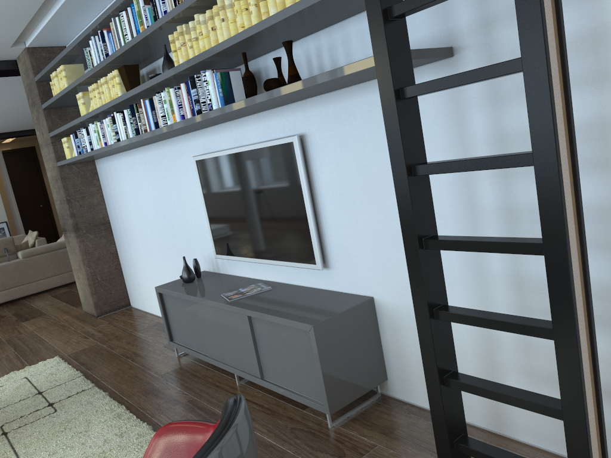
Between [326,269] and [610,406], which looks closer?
[610,406]

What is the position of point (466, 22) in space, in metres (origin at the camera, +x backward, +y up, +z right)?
(-2.12, 0.83, 0.65)

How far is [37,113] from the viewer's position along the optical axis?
18.9 ft

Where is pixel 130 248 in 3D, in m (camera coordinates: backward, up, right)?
(-5.75, -0.21, -1.90)

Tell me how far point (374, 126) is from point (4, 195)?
49.1 ft

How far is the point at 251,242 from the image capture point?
368 centimetres

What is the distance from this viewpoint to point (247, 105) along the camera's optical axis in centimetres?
272

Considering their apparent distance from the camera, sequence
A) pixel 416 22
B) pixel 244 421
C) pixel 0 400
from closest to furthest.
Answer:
pixel 244 421
pixel 416 22
pixel 0 400

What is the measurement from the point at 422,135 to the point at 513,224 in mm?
609

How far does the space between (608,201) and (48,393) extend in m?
3.92

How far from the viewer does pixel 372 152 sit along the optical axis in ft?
8.81

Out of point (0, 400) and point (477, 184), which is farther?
point (0, 400)

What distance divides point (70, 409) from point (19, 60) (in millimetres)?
4059

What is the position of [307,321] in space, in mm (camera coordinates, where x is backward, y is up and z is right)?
(-2755, -480, 11)

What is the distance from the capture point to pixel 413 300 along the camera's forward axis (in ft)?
6.48

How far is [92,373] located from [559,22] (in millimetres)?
4129

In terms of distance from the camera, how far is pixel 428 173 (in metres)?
1.82

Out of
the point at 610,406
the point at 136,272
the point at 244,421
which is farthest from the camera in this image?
the point at 136,272

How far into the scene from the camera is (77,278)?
622 centimetres

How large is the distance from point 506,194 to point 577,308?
73 cm

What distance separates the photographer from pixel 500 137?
2.13 metres

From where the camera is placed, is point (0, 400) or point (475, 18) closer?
point (475, 18)

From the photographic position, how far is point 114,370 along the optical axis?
14.1 feet
